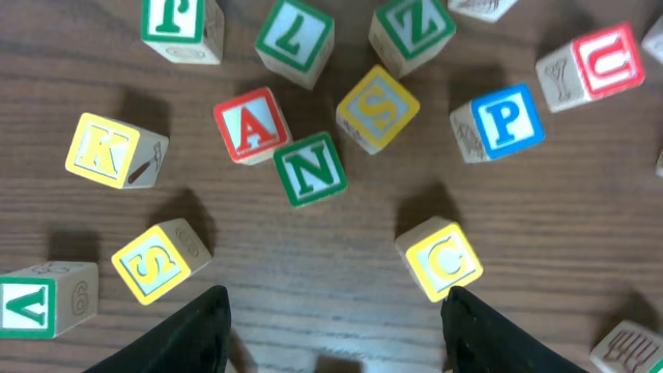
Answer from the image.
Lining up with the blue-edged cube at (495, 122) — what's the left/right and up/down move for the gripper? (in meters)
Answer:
Move the gripper 0.080 m right and 0.028 m up.
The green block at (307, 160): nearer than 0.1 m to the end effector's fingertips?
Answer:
yes
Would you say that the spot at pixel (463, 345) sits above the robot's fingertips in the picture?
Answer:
No.
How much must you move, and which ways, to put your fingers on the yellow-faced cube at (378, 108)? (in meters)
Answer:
Go 0.022 m right, 0.035 m up and 0.092 m forward.
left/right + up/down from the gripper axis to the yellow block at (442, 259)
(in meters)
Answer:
The in-plane displacement from the gripper axis to the yellow block at (442, 259) amounts to 0.054 m right and 0.032 m down.
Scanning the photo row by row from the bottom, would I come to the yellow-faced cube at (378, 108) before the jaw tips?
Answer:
No.
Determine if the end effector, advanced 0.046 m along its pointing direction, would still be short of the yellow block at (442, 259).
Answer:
yes
